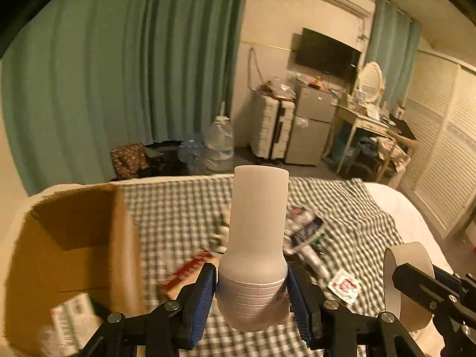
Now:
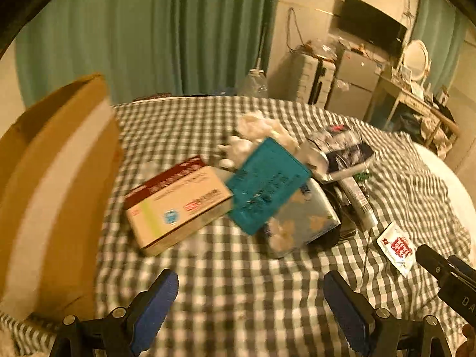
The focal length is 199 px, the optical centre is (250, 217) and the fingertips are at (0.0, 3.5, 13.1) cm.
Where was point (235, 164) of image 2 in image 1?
[228, 250]
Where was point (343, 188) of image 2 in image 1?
[302, 254]
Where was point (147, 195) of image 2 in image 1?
[178, 281]
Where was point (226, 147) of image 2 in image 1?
[220, 236]
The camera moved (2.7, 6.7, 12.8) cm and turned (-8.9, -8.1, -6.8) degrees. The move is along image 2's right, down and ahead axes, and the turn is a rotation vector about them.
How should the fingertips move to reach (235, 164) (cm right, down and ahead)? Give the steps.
In image 1: (228, 250)
Lens distortion: small
With the camera's turn undone = (228, 250) rotated by (8.9, 8.1, 6.8) degrees = (254, 218)
Parallax in y = 218 − 164 = 54 px
Pixels from centre = 218 − 217 = 1 px
Depth = (focal length × move down − pixels from centre × move ahead) ÷ parallax = (199 × 6.7 − 1 × 12.8) ÷ 54 = (1333.3 − 12.8) ÷ 54 = 1320.5 ÷ 54 = 24.5 cm
Right of the camera ≈ -2.0 cm
Down from the camera ≈ -6.7 cm
From the fingertips = (right, down, depth) − fingertips = (-2.0, -6.7, 24.5) − (0.0, 3.5, 13.1) = (-2.0, -10.2, 11.4) cm
If I closed now, would that point be between the fingertips? no
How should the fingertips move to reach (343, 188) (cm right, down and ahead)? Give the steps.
In image 1: (302, 254)
Lens distortion: too large to triangulate
Estimated depth ≈ 22.9 cm
Right of the camera ≈ 11.7 cm
Down from the camera ≈ -3.6 cm
From the fingertips = (right, down, depth) − fingertips = (11.7, -3.6, 22.9) − (0.0, 3.5, 13.1) = (11.7, -7.1, 9.8) cm
If I closed now, would that point be between the fingertips? no
